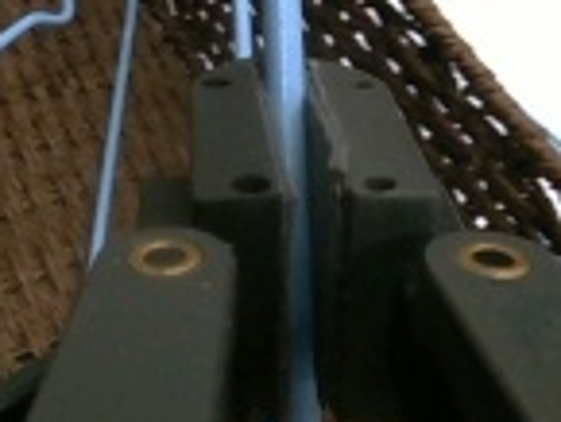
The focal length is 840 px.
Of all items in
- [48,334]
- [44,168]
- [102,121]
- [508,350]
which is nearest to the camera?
[508,350]

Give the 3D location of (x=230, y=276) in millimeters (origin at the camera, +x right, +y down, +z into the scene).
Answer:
(-5, 6, 76)

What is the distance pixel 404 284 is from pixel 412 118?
0.194 meters

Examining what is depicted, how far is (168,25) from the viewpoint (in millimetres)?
378

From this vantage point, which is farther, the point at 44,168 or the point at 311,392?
the point at 44,168

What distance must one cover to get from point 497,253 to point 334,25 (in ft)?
0.728

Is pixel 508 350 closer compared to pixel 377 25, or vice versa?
pixel 508 350

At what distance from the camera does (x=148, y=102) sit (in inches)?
13.90

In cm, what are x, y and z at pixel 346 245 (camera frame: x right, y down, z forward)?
(0.7, 0.4, 8.8)

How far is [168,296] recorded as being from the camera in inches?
2.88

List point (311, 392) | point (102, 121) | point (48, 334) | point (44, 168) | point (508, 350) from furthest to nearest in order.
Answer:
point (102, 121)
point (44, 168)
point (48, 334)
point (311, 392)
point (508, 350)

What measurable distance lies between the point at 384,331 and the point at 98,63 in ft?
0.947

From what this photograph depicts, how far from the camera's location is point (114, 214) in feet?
1.024

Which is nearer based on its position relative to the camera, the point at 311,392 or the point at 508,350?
the point at 508,350

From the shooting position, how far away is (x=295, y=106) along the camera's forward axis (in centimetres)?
11.2

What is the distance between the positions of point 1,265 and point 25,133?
0.198ft

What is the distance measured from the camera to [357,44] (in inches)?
11.27

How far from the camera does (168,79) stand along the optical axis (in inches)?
14.40

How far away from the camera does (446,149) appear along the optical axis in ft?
0.877

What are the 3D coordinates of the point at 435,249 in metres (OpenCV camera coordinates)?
(0.015, 0.004, 0.081)

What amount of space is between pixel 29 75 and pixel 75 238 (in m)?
0.079

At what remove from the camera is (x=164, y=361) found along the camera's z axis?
65 mm

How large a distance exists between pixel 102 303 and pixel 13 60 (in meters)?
0.292
